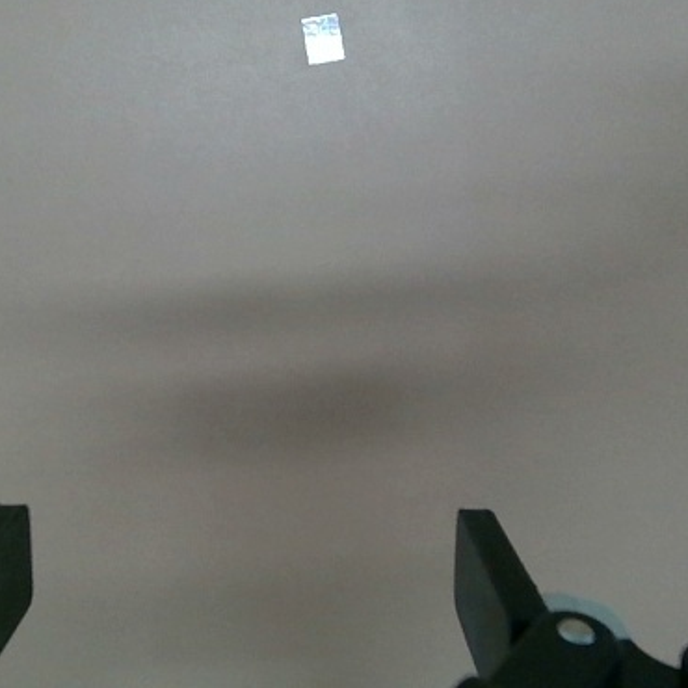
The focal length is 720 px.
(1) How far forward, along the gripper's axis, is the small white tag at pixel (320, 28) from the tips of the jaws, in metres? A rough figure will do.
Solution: Approx. 0.33 m
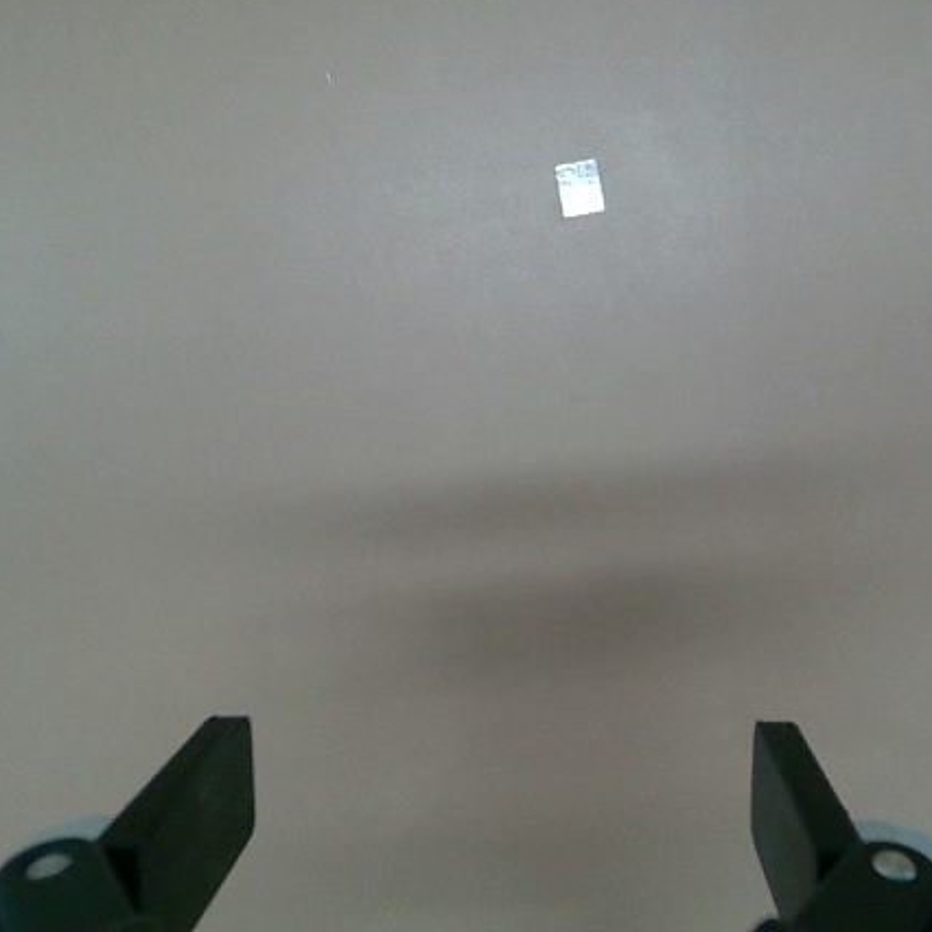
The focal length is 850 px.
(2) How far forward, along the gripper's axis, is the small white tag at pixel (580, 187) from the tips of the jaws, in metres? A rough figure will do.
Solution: Approx. 0.35 m
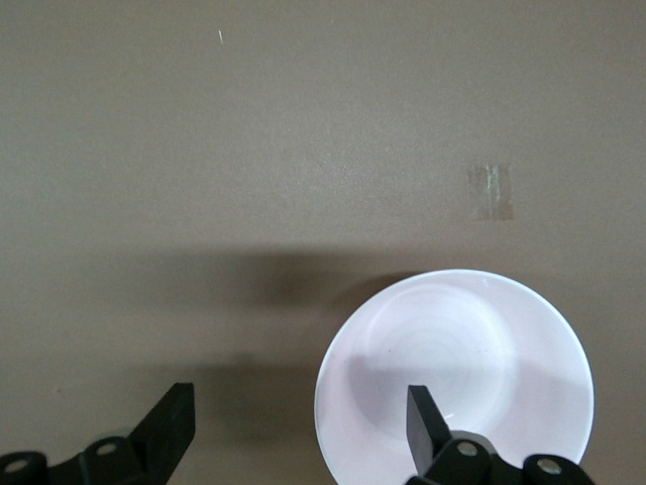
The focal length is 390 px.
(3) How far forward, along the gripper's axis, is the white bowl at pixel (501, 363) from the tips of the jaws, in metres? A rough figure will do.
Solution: Approx. 0.04 m
